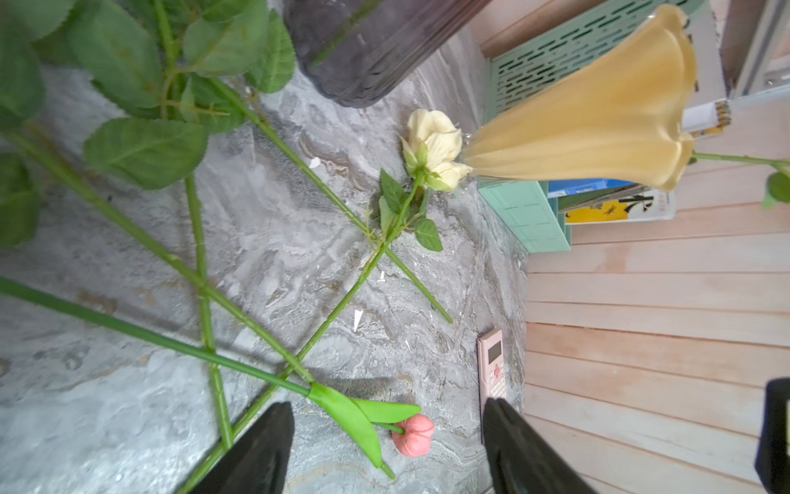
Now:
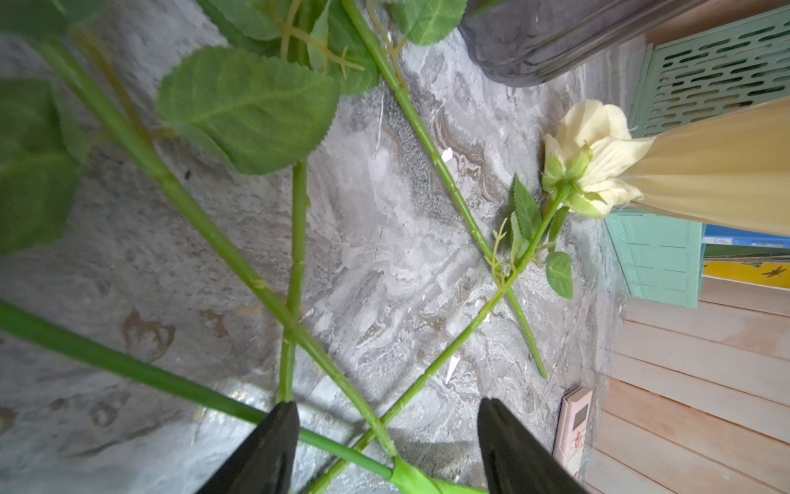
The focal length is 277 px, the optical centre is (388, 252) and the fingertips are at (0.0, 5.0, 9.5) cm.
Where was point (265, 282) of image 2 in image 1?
[176, 257]
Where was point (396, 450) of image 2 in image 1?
[313, 378]
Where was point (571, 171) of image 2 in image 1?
[419, 160]
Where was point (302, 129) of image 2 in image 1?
[184, 158]
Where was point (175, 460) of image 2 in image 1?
[131, 393]
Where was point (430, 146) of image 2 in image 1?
[295, 158]
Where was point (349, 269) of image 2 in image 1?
[248, 251]
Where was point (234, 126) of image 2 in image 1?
[136, 163]
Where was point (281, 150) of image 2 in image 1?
[171, 172]
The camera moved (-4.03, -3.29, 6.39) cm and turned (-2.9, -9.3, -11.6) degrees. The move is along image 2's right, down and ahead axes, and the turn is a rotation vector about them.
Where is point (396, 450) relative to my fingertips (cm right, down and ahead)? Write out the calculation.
Match in image 1: (313, 378)
Lens distortion: small
With the camera's turn undone = (313, 378) rotated by (2.9, 9.3, 11.6) degrees = (339, 345)
Disparity in y = 345 − 450 = -105 px
Pixels from centre = 345 − 252 = 93 px
Depth = (focal length × move down − pixels from centre × move ahead) / disparity = (277 × (-3.29) − 93 × 6.39) / (-105) = (-911.33 − 594.27) / (-105) = -1505.6 / (-105) = 14.3 cm
Right of the camera ≈ 0.4 cm
Down from the camera ≈ 9.6 cm
Offset = (right, down, depth) − fingertips = (0.4, 9.6, 14.3) − (0.0, 5.0, 9.5) = (0.4, 4.6, 4.8) cm
Is that point where the fingertips would close? no
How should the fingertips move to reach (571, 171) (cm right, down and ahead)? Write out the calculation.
Match in image 1: (419, 160)
Lens distortion: small
With the camera's turn undone = (419, 160) rotated by (2.9, 9.3, 11.6) degrees = (487, 154)
Disparity in x = 487 − 571 = -84 px
Pixels from centre = 487 − 388 = 99 px
Depth = (focal length × move right − pixels from centre × move ahead) / disparity = (277 × (-4.03) − 99 × 6.39) / (-84) = (-1116.31 − 632.61) / (-84) = -1748.92 / (-84) = 20.8 cm
Right of the camera ≈ 13.8 cm
Down from the camera ≈ -5.7 cm
Offset = (right, down, depth) − fingertips = (13.8, -5.7, 20.8) − (0.0, 5.0, 9.5) = (13.8, -10.7, 11.3) cm
Is that point where the fingertips would close? no
